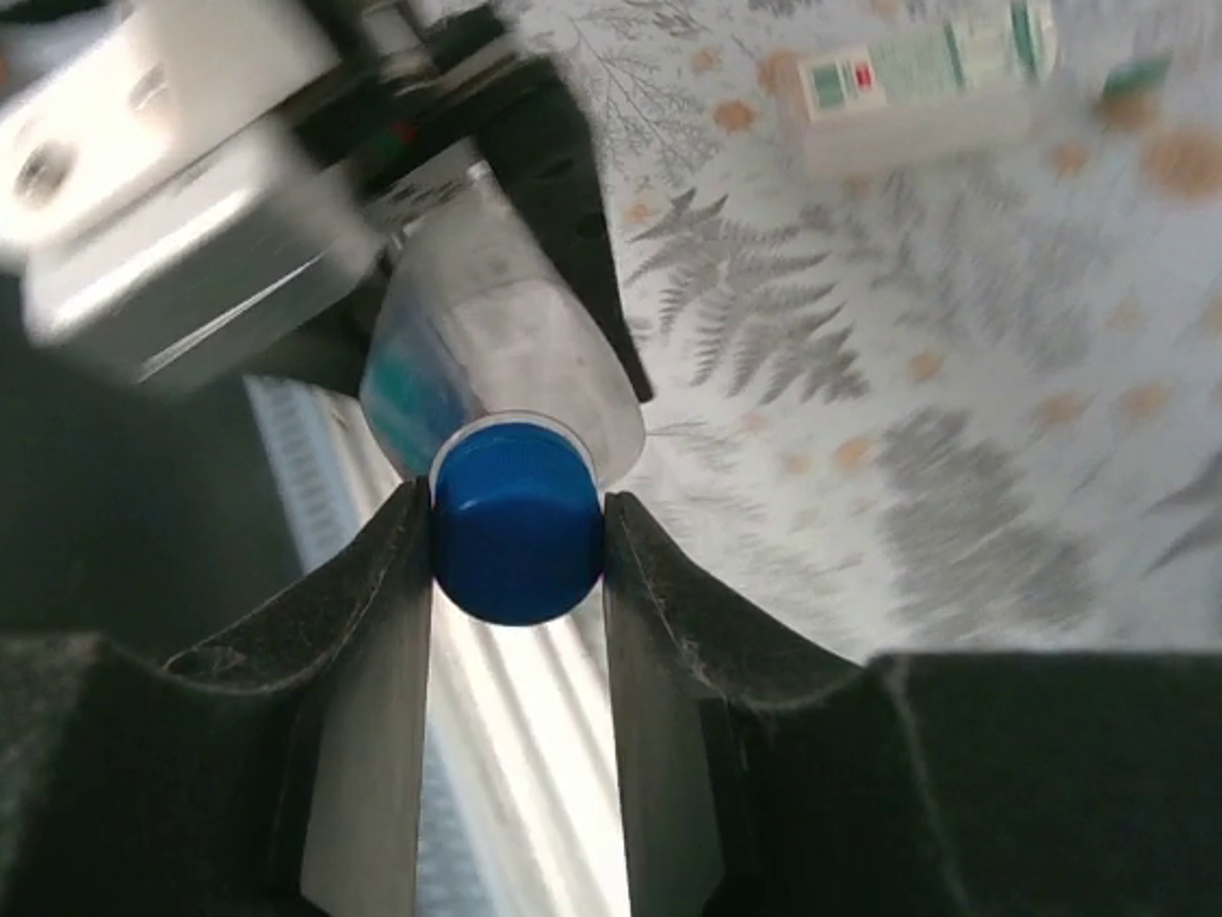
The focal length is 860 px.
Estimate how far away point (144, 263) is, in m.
0.106
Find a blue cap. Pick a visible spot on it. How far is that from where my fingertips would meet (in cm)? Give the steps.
Where the fingertips would meet: at (522, 503), depth ≈ 14.9 cm
Blue cap: at (516, 501), depth ≈ 13.5 cm
Ahead = object depth − fingertip depth = 13.5 − 14.9 = -1.4 cm
Right of the fingertips ≈ -0.1 cm
Down from the fingertips ≈ -0.2 cm
Total distance = √(ahead² + right² + down²) = √((-1.4)² + (-0.1)² + (-0.2)²) = 1.4 cm
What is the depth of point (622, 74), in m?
0.533
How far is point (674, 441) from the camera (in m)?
0.460
